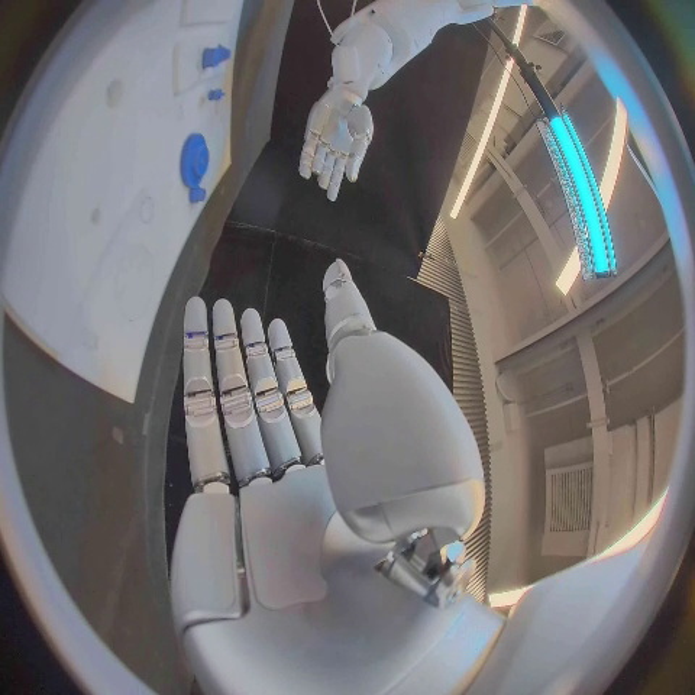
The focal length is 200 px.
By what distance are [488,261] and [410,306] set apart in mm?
1808

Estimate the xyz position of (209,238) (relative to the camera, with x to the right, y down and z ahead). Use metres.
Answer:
(-0.261, -0.172, 0.313)

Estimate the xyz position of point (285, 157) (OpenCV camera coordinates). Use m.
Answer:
(-0.248, -0.689, 0.707)

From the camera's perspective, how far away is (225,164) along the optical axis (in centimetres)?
28.9

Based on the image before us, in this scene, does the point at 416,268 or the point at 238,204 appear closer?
the point at 238,204

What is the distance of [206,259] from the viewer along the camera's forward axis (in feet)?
1.045

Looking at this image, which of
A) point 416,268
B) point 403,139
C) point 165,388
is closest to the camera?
point 165,388

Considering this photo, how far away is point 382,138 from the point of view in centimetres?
71.3

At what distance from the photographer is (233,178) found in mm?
363

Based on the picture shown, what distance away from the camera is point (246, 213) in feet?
2.697

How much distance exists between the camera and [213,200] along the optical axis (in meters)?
0.289

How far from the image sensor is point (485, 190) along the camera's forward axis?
1.827m

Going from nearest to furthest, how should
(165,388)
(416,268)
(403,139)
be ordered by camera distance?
(165,388), (403,139), (416,268)

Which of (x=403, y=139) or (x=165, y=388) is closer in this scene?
(x=165, y=388)

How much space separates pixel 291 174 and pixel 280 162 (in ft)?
0.232

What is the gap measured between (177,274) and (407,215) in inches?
43.52

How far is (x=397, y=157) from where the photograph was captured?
76.5cm

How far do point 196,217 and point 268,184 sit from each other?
0.685 m

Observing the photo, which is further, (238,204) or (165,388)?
(238,204)

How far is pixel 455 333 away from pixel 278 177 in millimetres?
1319

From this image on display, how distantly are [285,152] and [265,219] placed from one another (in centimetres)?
27.7

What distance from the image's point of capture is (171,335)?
23.5 cm

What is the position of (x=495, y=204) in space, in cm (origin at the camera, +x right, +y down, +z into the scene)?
(202.0, -148.0, 180.4)
